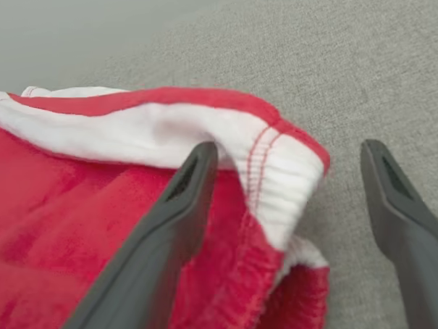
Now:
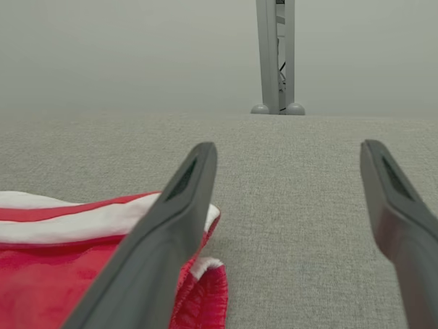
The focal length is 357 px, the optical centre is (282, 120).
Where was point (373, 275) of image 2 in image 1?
[366, 124]
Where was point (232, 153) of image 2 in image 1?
[165, 54]
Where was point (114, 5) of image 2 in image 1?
out of view
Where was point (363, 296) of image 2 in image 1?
[355, 158]
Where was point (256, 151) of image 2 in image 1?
[195, 39]
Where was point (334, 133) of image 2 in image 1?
out of view
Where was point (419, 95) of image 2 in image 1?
out of view
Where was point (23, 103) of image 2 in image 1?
out of view
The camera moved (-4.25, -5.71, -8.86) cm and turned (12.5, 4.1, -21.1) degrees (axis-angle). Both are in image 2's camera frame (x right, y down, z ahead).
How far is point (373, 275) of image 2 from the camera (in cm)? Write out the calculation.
Same point in image 1: (366, 124)
Lens distortion: small
With the camera's turn undone = (366, 124) rotated by (-12.5, -4.1, 21.1) degrees = (321, 227)
Disparity in x = 321 − 373 = -52 px
Pixels from centre = 321 − 282 = 39 px
Depth = (focal length × move right − pixels from centre × move ahead) ÷ disparity = (357 × (-4.25) − 39 × (-8.86)) ÷ (-52) = (-1517.25 − (-345.54)) ÷ (-52) = -1171.71 ÷ (-52) = 22.5 cm
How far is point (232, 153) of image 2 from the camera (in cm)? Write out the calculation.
Same point in image 1: (165, 54)
Lens distortion: small
With the camera's turn undone = (165, 54) rotated by (-12.5, -4.1, 21.1) degrees = (158, 88)
Disparity in x = 158 − 232 = -74 px
Pixels from centre = 158 − 282 = -124 px
Depth = (focal length × move right − pixels from centre × move ahead) ÷ disparity = (357 × (-4.25) − (-124) × (-8.86)) ÷ (-74) = (-1517.25 − 1098.64) ÷ (-74) = -2615.89 ÷ (-74) = 35.3 cm
